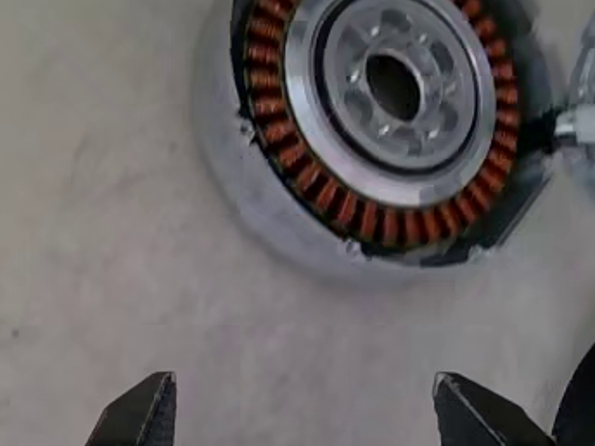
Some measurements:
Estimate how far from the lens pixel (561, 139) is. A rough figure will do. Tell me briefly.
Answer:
The depth of pixel (561, 139) is 7 inches.
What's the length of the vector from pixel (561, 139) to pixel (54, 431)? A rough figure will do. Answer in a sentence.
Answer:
Measured in 3D, the distance from pixel (561, 139) to pixel (54, 431) is 5 inches.
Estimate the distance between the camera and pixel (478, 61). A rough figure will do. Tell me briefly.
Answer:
Pixel (478, 61) appears at a camera distance of 7 inches.
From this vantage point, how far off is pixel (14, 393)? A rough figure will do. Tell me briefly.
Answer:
The image puts pixel (14, 393) at a depth of 5 inches.
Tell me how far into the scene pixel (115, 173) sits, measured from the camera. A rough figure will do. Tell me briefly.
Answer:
In camera coordinates, pixel (115, 173) has a depth of 6 inches.
